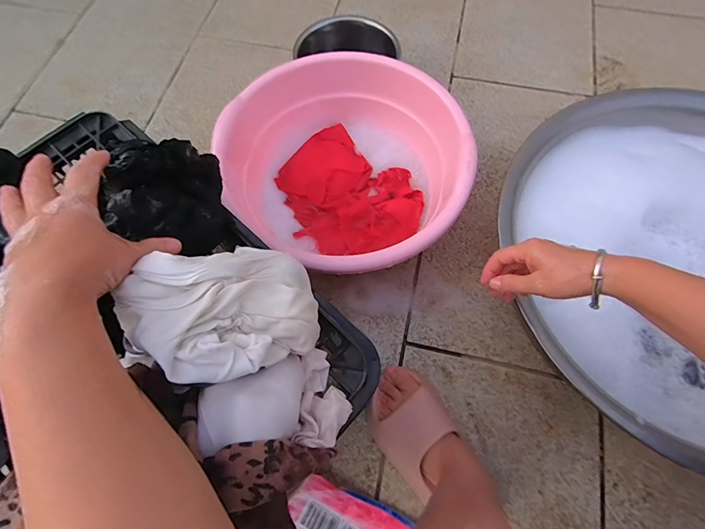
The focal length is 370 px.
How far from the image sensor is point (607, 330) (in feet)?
1.623

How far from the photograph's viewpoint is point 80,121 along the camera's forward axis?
453 mm

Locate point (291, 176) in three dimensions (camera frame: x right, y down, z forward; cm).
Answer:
(-11.3, -16.3, 68.2)

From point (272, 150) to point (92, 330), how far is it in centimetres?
52.7

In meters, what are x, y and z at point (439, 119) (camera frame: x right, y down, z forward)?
(0.145, -0.242, 0.614)

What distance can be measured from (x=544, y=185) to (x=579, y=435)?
0.373 m

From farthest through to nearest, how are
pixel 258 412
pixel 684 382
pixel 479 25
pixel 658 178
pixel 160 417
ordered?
pixel 479 25 → pixel 658 178 → pixel 684 382 → pixel 258 412 → pixel 160 417

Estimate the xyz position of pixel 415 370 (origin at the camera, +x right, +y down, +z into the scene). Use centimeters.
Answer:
(10.0, 16.7, 58.2)

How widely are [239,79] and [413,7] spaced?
474mm

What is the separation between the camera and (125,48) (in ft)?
2.892

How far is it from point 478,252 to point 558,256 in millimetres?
303

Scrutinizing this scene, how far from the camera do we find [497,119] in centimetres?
77.8

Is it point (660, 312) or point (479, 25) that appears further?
point (479, 25)

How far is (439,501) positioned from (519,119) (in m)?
0.725

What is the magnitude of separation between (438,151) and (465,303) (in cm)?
26.6

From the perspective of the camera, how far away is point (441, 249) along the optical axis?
659 millimetres

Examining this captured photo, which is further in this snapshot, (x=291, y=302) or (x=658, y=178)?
(x=658, y=178)

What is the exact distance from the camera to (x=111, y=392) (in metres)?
0.190

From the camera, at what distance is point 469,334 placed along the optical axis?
60.2cm

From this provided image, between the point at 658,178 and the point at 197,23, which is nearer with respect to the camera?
the point at 658,178

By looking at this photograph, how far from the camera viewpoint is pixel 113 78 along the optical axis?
85.0 centimetres

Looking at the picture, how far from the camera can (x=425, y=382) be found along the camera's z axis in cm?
55.8

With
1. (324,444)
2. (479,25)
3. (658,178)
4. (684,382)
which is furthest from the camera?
(479,25)
